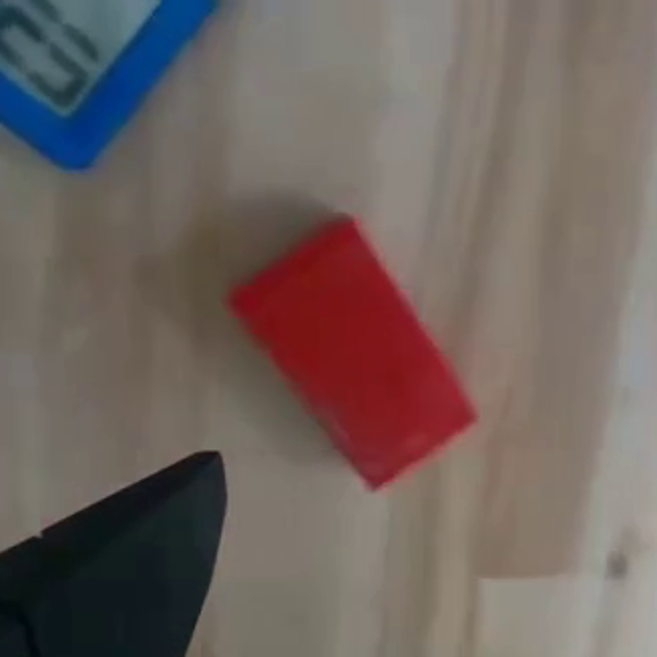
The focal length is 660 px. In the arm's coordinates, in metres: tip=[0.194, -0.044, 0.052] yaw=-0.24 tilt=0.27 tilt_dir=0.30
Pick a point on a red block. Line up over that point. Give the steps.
Red block: at (352, 352)
Going straight down, the gripper lands at: (401, 390)
Error right in the picture ≈ -0.012 m
Error up in the picture ≈ 0.010 m
Picture right, in the arm's axes = (cos(yaw), sin(yaw)) = (cos(-0.24), sin(-0.24)) = (0.971, -0.238)
Picture up, in the arm's axes = (-sin(yaw), cos(yaw)) = (0.238, 0.971)
Move = error right × picture right + error up × picture up = -0.012 × (0.971, -0.238) + 0.010 × (0.238, 0.971) = (-0.009, 0.013) m
Target = tip + move = (0.194, -0.044) + (-0.009, 0.013) = (0.185, -0.031) m
Length of the move = √((-0.009)² + 0.013²) = 0.016 m
Lined up before the move (within 0.02 m)? 0.016 < 0.02, so yes
